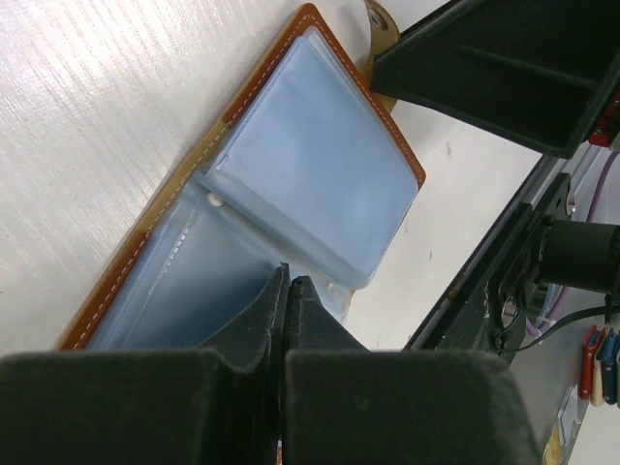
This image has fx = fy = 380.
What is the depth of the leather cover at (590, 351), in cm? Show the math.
Real span: about 12.3 cm
Endpoints: (580, 397), (596, 327)
Span in pixels = sqrt((596 - 580)^2 + (397 - 327)^2) = 72 px
Depth = focal length * real span / span in pixels = 380 * 12.3 / 72 = 64.9 cm
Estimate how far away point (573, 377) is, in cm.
59.4
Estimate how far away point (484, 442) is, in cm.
3.0
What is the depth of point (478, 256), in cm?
30.1
